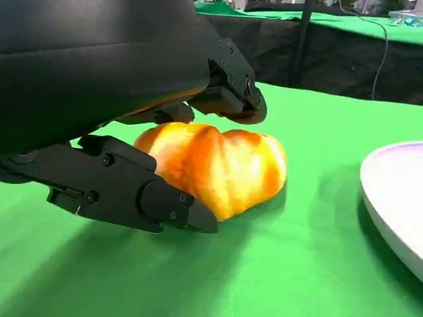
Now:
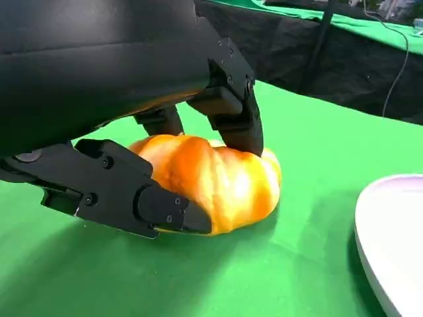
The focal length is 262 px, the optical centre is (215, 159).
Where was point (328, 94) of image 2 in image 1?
[317, 89]
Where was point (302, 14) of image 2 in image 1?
[282, 16]
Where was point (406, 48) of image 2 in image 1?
[385, 37]
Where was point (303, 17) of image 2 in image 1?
[283, 18]
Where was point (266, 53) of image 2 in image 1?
[252, 57]
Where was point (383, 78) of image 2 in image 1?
[368, 68]
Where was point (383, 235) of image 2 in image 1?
[390, 198]
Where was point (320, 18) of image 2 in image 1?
[300, 17]
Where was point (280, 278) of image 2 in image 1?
[297, 246]
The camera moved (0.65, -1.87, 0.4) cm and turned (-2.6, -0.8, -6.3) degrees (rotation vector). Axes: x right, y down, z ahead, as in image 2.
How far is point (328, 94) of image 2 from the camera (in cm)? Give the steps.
Match in image 1: (317, 89)
Lens distortion: small
Without the rotation = (317, 89) rotated by (2.6, 0.8, 6.3) degrees = (330, 88)
Parallax in y = 88 - 94 = -6 px, too small to triangulate
Depth ≈ 81.3 cm
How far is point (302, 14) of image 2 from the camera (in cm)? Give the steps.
Match in image 1: (282, 16)
Lens distortion: small
Without the rotation = (282, 16) rotated by (2.6, 0.8, 6.3) degrees = (304, 8)
Parallax in y = 8 - 14 = -6 px, too small to triangulate
Depth ≈ 78.9 cm
